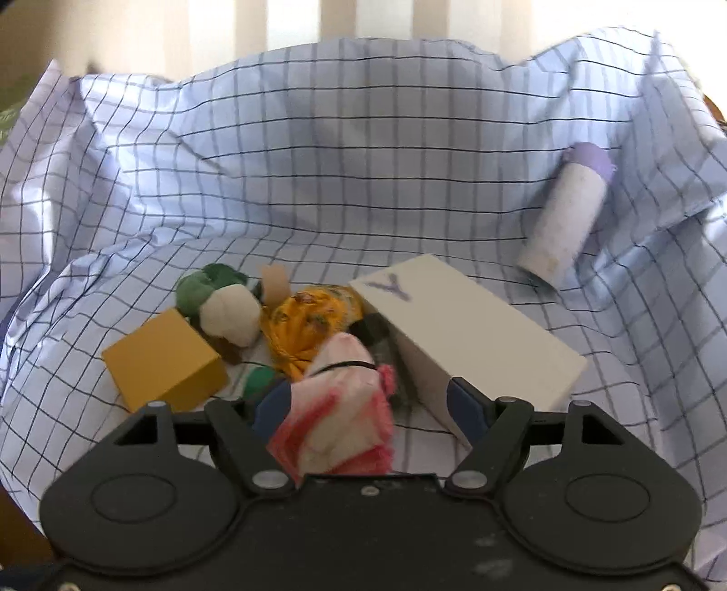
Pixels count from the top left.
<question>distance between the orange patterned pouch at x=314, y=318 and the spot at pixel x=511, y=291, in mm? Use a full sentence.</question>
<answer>The real-world distance between the orange patterned pouch at x=314, y=318 and the spot at pixel x=511, y=291 is approximately 225 mm.</answer>
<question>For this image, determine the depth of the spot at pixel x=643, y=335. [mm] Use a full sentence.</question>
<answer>From where the picture was taken, the spot at pixel x=643, y=335 is about 256 mm away.</answer>
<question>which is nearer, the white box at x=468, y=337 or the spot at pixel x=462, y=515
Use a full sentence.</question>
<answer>Out of the white box at x=468, y=337 and the spot at pixel x=462, y=515, closest to the camera is the spot at pixel x=462, y=515.</answer>
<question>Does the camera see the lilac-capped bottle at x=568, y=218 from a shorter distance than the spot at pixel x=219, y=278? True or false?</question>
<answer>False.</answer>
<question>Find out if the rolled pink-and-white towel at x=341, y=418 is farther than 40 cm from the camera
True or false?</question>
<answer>False.</answer>
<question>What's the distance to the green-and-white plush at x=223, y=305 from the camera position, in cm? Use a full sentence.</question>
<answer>The z-distance from the camera to the green-and-white plush at x=223, y=305 is 25.4 cm.</answer>
